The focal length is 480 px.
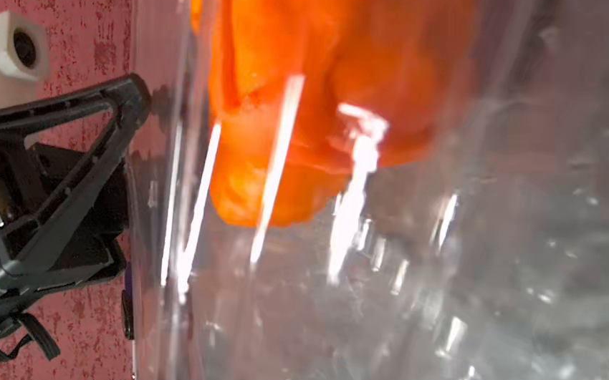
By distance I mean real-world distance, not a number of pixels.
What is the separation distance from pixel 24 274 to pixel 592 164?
0.626 ft

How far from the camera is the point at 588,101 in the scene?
14.0cm

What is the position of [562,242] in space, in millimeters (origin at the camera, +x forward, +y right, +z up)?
(148, 66, -12)

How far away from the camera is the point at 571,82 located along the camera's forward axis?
141 mm

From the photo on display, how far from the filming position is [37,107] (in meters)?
0.181

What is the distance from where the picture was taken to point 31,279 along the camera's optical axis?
182 mm

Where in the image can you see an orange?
(326, 50)

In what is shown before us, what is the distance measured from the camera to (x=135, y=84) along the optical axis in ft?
0.608

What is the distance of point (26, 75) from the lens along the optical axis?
238 millimetres

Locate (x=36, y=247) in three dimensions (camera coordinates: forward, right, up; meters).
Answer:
(0.172, -0.104, -0.021)

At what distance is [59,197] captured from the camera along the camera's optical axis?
7.03 inches

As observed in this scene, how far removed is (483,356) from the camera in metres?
0.170
